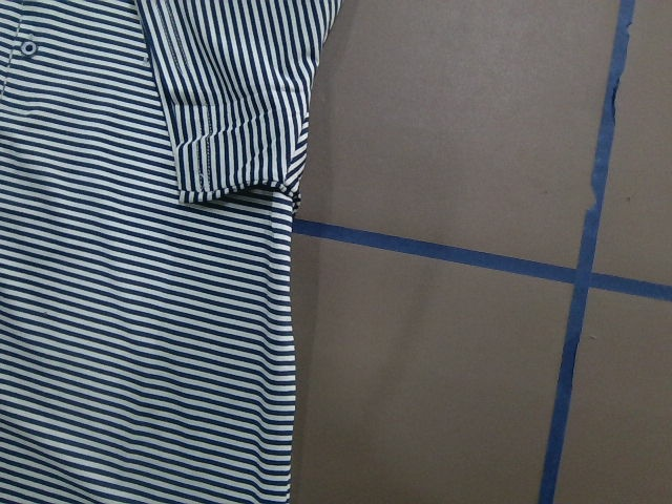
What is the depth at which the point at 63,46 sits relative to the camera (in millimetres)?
331

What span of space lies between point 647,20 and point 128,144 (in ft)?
1.19

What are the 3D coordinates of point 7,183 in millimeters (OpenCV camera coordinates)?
(-219, -45, 322)

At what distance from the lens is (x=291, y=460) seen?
0.32 meters

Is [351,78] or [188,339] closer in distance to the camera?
[188,339]

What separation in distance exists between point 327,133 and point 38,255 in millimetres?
206

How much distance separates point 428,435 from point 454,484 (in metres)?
0.04

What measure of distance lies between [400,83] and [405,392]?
0.21m

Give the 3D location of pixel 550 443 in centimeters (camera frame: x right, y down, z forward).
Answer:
(13.9, 12.6, 31.6)

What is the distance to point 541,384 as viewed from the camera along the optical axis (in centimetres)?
31.8

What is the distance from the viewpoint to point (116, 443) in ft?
1.00

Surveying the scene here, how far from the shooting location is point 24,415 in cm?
30.5

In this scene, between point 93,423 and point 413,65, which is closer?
point 93,423

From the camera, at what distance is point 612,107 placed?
0.33m

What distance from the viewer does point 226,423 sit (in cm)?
30.6

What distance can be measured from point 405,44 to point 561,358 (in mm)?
235

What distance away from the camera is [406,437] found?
1.039ft

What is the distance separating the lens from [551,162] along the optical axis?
1.073ft

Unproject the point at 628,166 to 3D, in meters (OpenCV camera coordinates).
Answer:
(0.196, -0.057, 0.327)

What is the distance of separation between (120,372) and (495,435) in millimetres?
244
